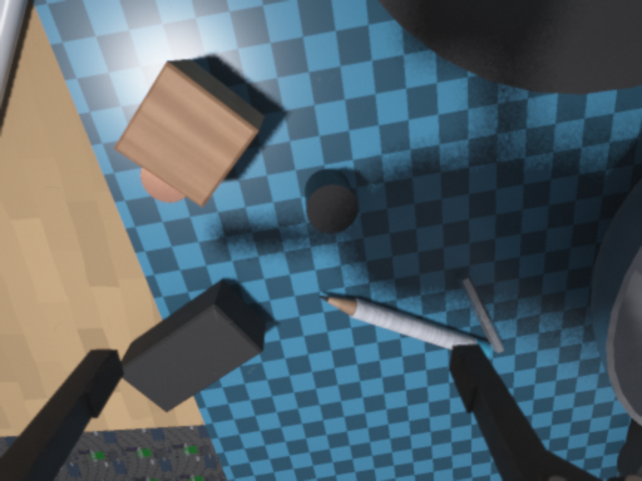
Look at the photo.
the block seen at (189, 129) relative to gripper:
left: 0.04 metres, up: 0.06 metres, forward: 0.06 metres
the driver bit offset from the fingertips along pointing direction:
0.10 metres
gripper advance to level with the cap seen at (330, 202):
0.07 metres
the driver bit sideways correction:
right: 0.10 metres
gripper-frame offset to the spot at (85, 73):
left: 0.09 metres, up: 0.08 metres, forward: 0.09 metres
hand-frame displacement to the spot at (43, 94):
left: 0.11 metres, up: 0.07 metres, forward: 0.09 metres
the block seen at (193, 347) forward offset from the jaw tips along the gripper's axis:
0.07 metres
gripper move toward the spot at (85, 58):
left: 0.09 metres, up: 0.08 metres, forward: 0.09 metres
